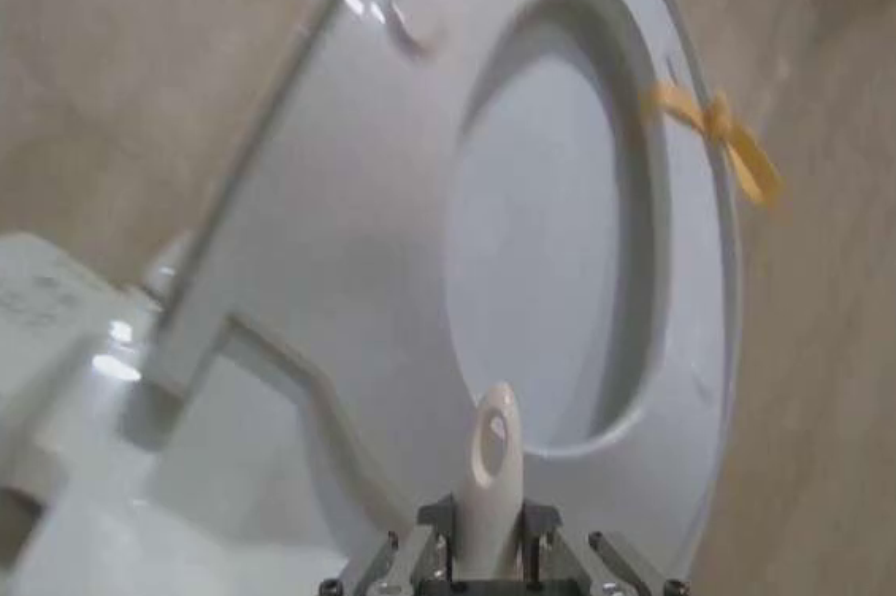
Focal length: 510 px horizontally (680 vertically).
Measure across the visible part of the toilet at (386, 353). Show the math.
Physical span ~ 45.9 cm
Opposite edges: (92, 353), (735, 353)
Apparent span = 735 - 92 = 643 px
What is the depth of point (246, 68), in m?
0.541
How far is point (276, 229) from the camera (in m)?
0.263
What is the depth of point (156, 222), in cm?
51.9
